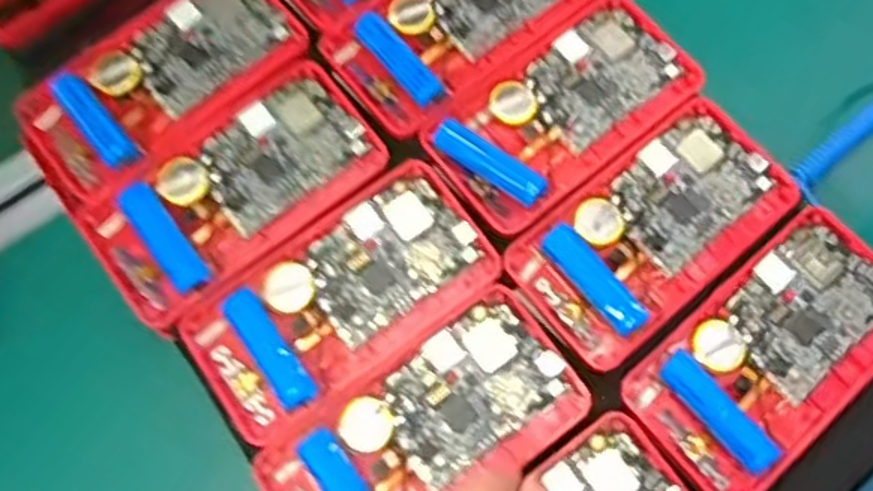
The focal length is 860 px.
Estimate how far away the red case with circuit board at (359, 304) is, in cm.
35.0
